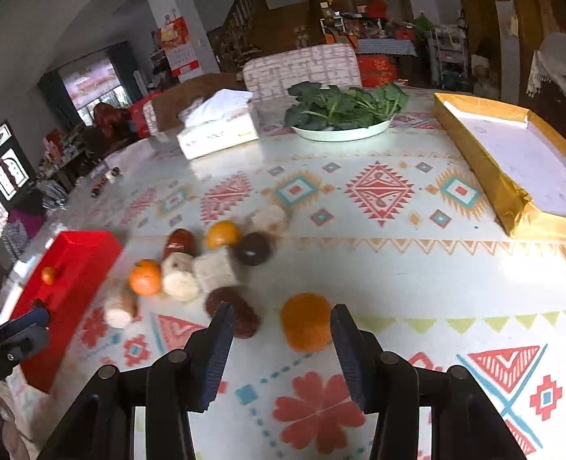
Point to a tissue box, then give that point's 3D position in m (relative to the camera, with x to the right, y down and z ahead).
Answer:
[216,128], at (-0.112, -0.174, 0.388)

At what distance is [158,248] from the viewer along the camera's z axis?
263 mm

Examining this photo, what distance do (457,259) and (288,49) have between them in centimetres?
383.9

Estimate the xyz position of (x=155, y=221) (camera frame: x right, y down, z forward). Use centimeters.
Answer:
(-17.5, -1.3, 31.0)

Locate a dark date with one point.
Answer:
[234,316]

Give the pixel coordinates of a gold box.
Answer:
[527, 168]

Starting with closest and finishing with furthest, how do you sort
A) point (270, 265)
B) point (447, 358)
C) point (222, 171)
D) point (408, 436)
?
1. point (408, 436)
2. point (447, 358)
3. point (270, 265)
4. point (222, 171)

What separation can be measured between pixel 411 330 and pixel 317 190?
6.76 inches

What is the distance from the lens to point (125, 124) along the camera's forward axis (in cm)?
292.3

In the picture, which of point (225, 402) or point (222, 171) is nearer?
point (225, 402)

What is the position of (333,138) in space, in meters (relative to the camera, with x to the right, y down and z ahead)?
(0.071, -0.129, 0.330)

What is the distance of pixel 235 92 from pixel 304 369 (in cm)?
44.4

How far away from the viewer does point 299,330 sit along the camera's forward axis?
127 mm

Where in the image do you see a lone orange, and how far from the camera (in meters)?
(306, 322), 0.128 meters

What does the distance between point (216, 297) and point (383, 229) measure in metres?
0.146

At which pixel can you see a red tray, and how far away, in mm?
[79,249], 326 mm

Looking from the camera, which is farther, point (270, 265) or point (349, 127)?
point (349, 127)

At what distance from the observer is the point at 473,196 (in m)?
0.199

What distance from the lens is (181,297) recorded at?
0.629 feet

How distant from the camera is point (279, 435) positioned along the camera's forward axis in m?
0.107

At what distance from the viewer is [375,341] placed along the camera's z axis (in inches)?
3.24

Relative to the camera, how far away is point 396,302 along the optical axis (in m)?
0.152
